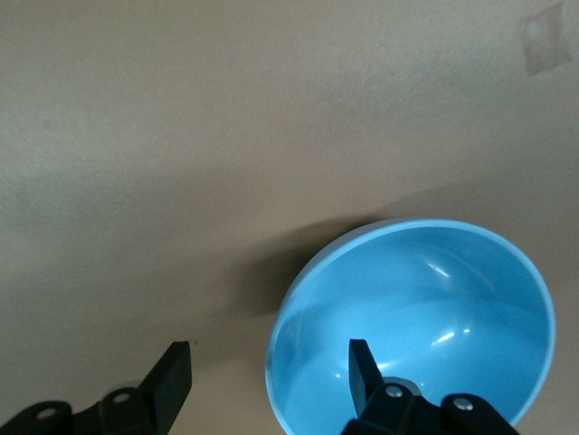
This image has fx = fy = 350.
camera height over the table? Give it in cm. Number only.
18.9

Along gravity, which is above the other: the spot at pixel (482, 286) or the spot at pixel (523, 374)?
spot at pixel (523, 374)

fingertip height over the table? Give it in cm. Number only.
4.5

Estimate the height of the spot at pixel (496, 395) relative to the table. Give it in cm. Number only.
4.4

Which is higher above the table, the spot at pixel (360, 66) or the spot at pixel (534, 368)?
spot at pixel (534, 368)

